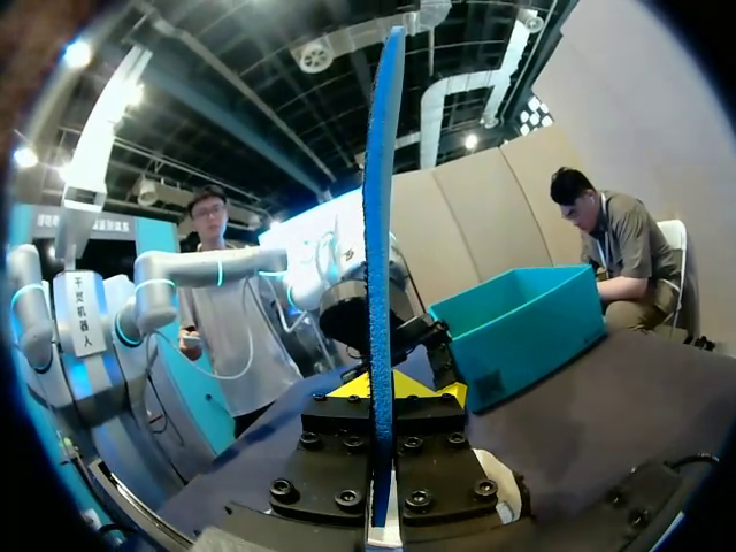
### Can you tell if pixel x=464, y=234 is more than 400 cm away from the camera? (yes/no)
No

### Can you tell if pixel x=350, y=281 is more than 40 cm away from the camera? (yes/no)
No

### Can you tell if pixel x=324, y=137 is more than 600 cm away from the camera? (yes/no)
No

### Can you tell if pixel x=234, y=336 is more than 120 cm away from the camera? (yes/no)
No

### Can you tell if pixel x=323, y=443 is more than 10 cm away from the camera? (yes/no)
No

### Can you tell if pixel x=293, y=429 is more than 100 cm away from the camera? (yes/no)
No

